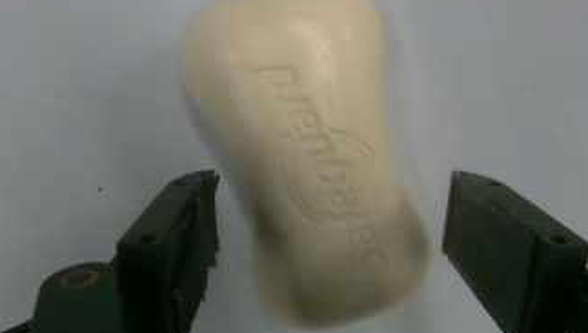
| 3D distance between the surface at (91, 228) and the surface at (101, 79) | 4.7 centimeters |
| the surface at (439, 126) z-depth | 13.1 centimeters |
| distance camera to the surface at (494, 250) | 8.0 centimeters |
| the surface at (206, 50) depth value | 9.4 centimeters |
| farther from viewpoint the surface at (257, 241) vs the surface at (115, 275) | the surface at (257, 241) |
| camera-to-surface at (91, 228) distance | 12.6 centimeters |
| depth reading for the surface at (101, 79) | 11.7 centimeters |
